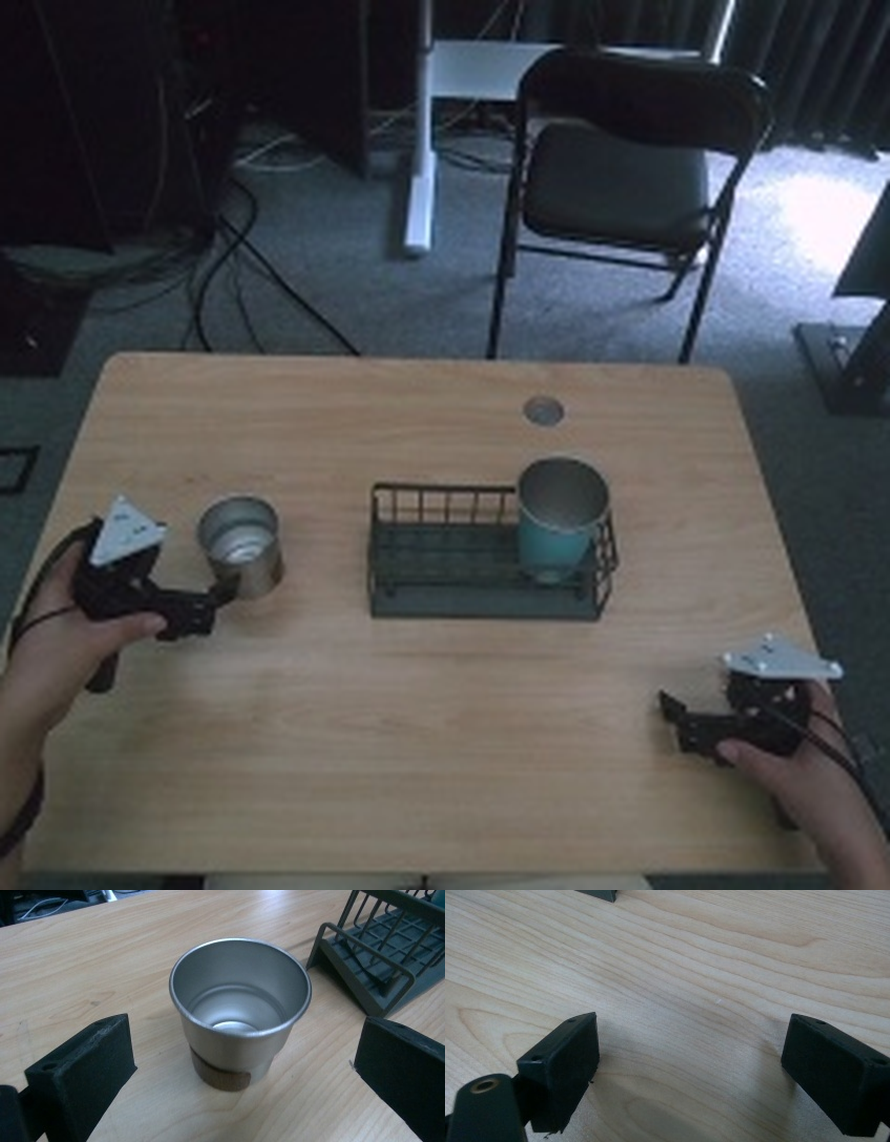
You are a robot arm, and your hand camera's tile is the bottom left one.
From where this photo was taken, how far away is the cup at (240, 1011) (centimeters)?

approx. 19.7 centimeters

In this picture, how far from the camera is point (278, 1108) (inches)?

approx. 6.5 inches

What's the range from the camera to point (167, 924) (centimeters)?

approx. 31.7 centimeters

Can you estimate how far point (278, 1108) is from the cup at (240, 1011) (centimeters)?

approx. 8.2 centimeters

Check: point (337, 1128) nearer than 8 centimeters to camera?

nope

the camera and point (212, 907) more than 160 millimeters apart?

yep

